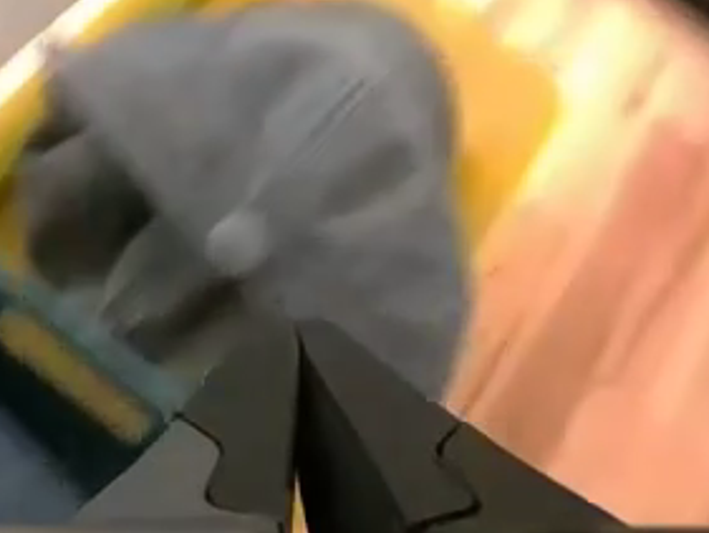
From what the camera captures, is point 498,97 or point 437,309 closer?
point 437,309

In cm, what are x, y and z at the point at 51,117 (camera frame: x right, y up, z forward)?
(-11.7, 5.8, 30.1)

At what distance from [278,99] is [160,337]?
97mm

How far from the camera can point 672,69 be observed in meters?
0.521

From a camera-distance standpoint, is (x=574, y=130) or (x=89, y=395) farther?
(x=574, y=130)

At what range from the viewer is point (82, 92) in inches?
9.28

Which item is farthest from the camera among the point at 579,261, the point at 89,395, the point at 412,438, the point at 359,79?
the point at 579,261

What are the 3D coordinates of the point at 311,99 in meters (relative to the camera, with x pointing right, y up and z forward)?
(-0.014, 0.053, 0.257)

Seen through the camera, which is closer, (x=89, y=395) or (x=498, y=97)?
(x=89, y=395)

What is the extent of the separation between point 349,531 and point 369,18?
0.895 ft

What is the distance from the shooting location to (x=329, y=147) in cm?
25.0

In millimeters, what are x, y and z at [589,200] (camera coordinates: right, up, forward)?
(124, 36, 463)

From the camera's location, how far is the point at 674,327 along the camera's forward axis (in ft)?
1.489

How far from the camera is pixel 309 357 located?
0.092 metres

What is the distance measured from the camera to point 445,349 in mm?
271

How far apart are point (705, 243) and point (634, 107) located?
0.286 feet

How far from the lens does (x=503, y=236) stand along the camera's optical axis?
43.6cm

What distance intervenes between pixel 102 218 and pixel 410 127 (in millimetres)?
118

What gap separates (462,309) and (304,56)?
98 millimetres

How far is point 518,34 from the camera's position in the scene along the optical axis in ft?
1.602

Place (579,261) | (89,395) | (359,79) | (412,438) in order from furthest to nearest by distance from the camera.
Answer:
(579,261)
(359,79)
(89,395)
(412,438)

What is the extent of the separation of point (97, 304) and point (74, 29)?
0.119 meters

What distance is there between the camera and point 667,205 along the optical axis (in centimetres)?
48.1
